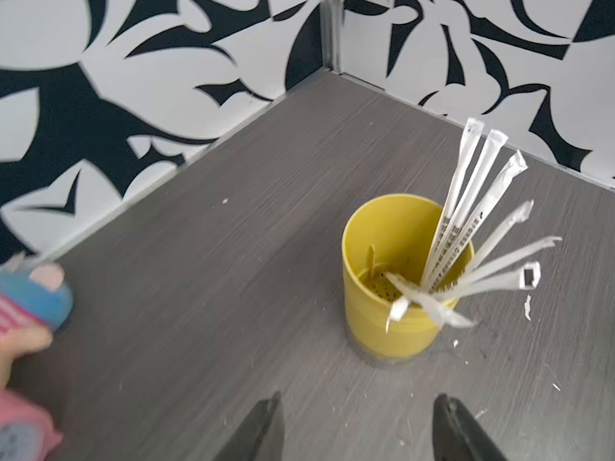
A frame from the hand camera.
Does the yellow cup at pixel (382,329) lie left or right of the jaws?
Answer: Right
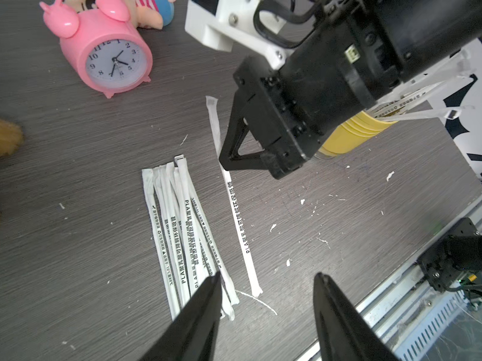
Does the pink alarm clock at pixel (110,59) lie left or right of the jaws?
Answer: Left
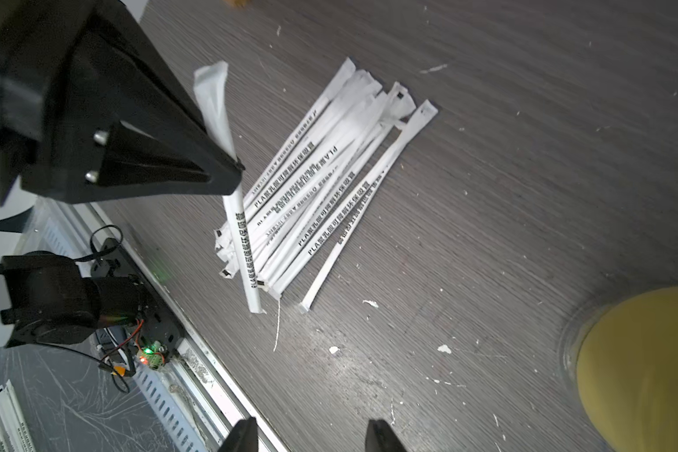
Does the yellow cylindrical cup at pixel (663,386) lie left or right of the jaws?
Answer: Right
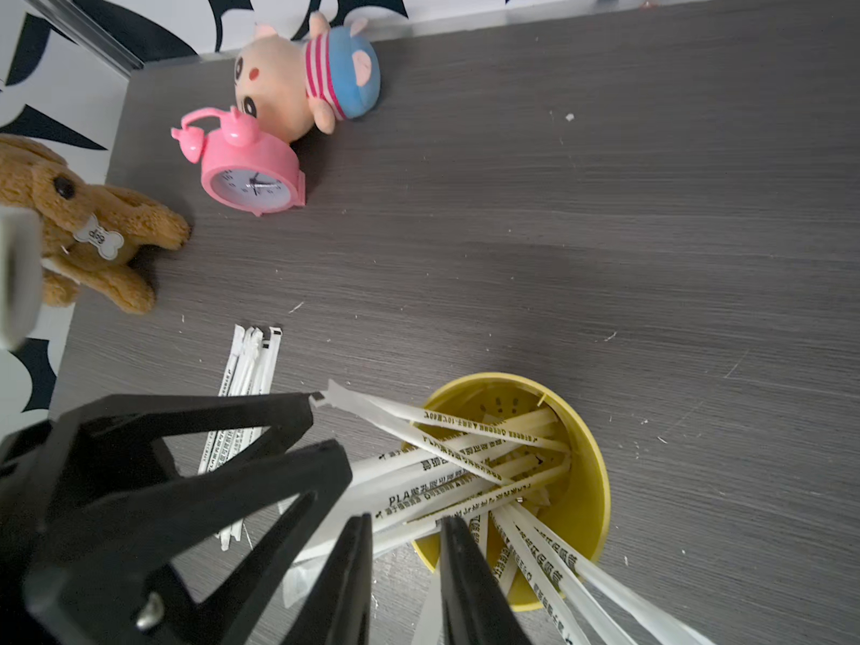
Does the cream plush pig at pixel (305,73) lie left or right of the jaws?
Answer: Left
